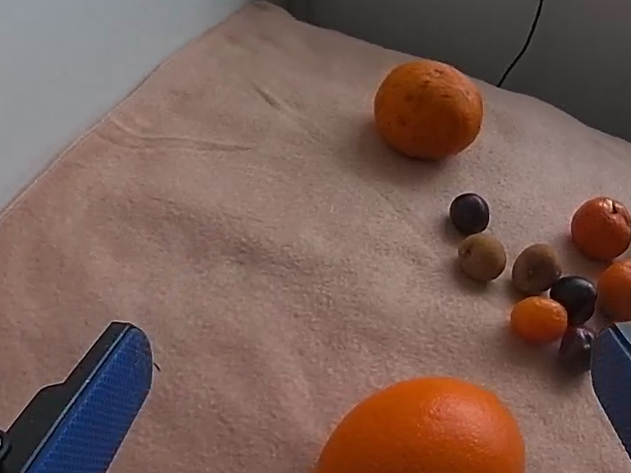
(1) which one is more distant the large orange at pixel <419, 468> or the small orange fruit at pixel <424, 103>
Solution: The small orange fruit.
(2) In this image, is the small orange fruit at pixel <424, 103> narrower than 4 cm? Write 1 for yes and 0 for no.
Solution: 0
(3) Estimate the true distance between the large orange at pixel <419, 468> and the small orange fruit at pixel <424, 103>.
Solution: 23.8 cm.
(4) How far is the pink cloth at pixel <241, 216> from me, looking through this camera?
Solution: 27.7 cm.
